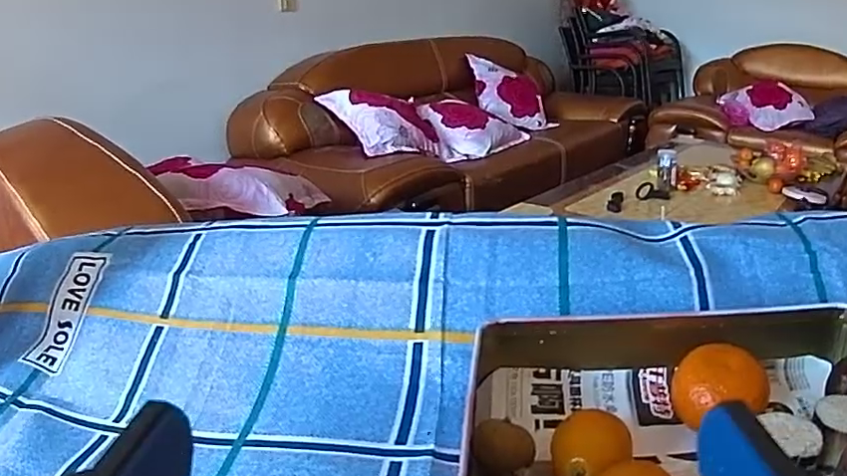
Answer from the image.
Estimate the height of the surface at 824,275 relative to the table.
1.8 inches
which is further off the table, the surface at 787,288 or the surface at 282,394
the surface at 787,288
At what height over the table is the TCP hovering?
4.2 inches
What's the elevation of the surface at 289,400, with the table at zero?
0.0 inches
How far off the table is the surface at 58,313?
1.0 inches
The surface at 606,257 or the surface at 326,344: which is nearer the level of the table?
the surface at 326,344
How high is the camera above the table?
7.2 inches
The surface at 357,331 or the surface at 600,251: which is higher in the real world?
the surface at 600,251
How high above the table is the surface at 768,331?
1.4 inches
